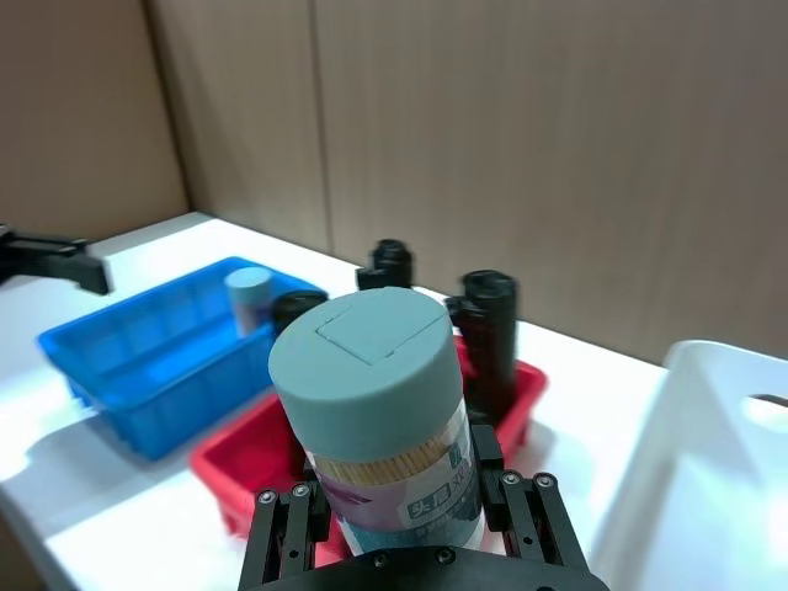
<question>I need the width of the pale-blue lid at 365,368. [centimeters]</question>
<answer>4.1cm.</answer>
<question>How far do you reckon the pale-blue lid at 365,368 is from the blue box at 160,362 (centimeters)?</question>
<answer>51.2cm.</answer>
<question>In this picture, how far from the camera is the pale-blue lid at 365,368 (centimeters)?</question>
<answer>10.8cm.</answer>
<question>Along the viewing direction, how far away is the blue box (centimeters)?</question>
<answer>54.8cm.</answer>
